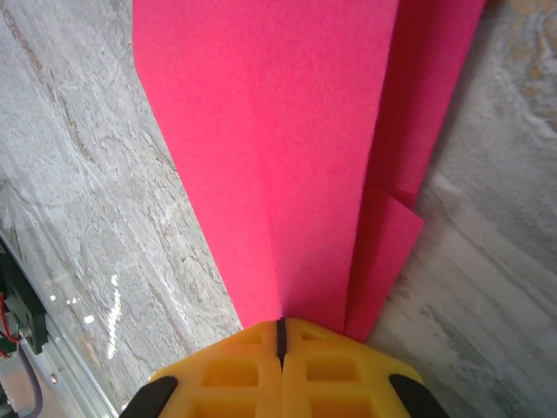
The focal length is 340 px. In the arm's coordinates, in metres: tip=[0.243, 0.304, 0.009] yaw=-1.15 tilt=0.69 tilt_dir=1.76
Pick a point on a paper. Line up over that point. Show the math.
Paper: pixel (287, 131)
Where the gripper would land: (288, 333)
Gap right in the image ~ 0.003 m
Gap up in the image ~ 0.056 m
Image right, in the arm's axes = (cos(yaw), sin(yaw)) = (cos(-1.15), sin(-1.15)) = (0.408, -0.913)
Image up, in the arm's axes = (-sin(yaw), cos(yaw)) = (0.913, 0.408)
Move = gap right * image right + gap up * image up = 0.003 * (0.408, -0.913) + 0.056 * (0.913, 0.408) = (0.052, 0.020) m
New position = tip + move = (0.243, 0.304) + (0.052, 0.020) = (0.295, 0.324) m
Distance to move = sqrt(0.052**2 + 0.020**2) = 0.056 m
Lined up before moving (within 0.02 m)? 0.056 >= 0.02, so no
